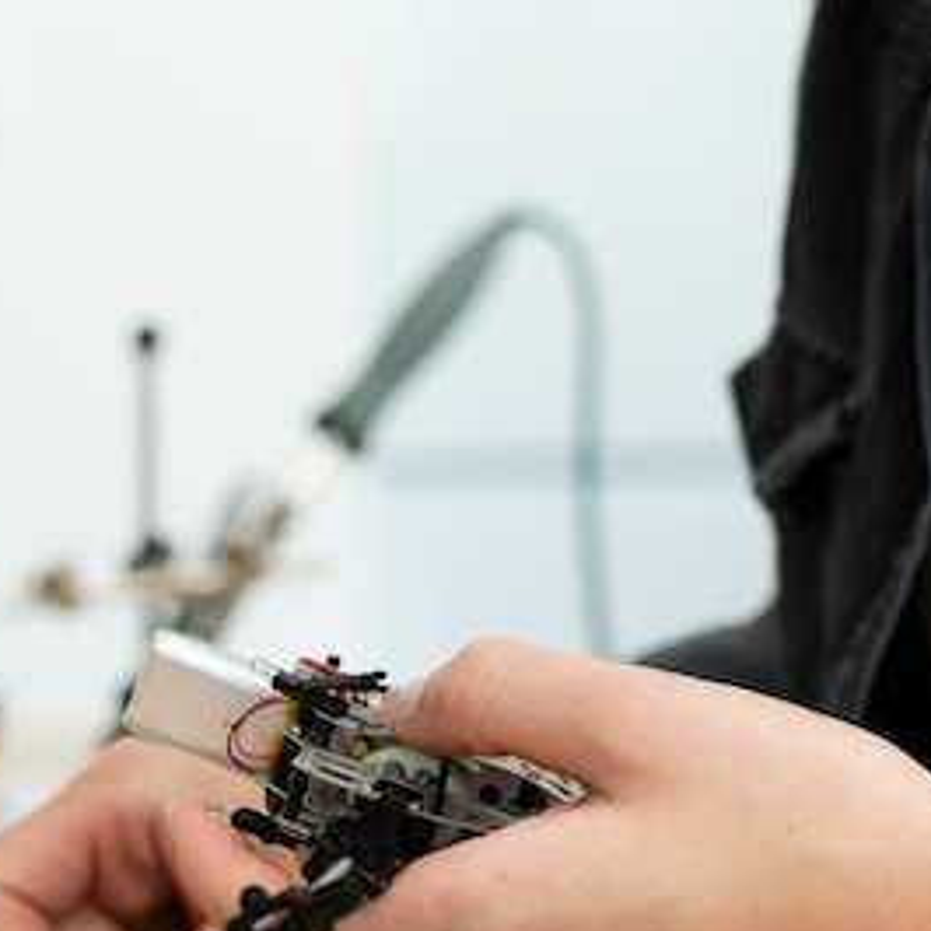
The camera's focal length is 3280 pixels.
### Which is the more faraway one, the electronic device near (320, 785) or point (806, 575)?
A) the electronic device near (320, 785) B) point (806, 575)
B

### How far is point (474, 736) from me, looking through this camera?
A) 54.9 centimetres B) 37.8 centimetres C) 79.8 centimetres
A

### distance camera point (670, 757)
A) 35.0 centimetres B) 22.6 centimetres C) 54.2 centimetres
C

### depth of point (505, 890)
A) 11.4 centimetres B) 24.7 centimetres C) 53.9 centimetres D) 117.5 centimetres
C

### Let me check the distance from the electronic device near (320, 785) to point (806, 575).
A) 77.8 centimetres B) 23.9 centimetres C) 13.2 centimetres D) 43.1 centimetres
B

